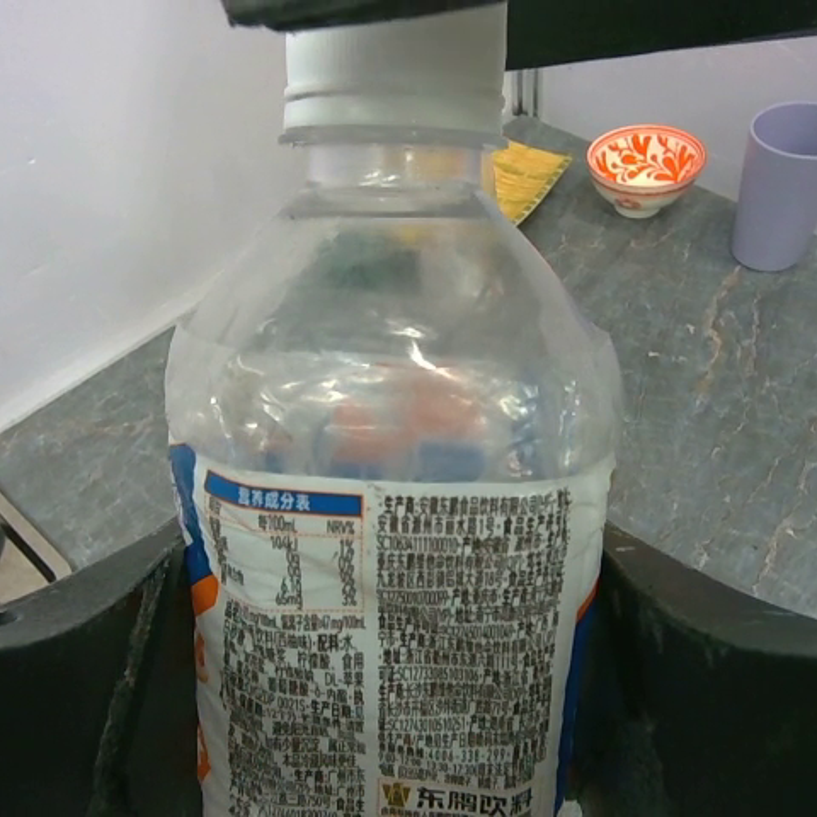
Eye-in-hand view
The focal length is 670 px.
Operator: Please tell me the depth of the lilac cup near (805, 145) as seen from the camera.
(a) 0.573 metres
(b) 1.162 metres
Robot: a
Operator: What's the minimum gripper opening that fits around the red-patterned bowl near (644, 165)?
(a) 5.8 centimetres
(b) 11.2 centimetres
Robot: b
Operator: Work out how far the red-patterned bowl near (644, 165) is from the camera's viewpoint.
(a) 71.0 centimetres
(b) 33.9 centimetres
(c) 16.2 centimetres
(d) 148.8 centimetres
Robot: a
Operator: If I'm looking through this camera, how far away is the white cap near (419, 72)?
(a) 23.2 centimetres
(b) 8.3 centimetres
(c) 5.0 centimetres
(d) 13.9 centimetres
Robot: b
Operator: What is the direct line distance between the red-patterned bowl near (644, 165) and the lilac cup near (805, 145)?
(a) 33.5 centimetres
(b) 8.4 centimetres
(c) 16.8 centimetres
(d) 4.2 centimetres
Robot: c
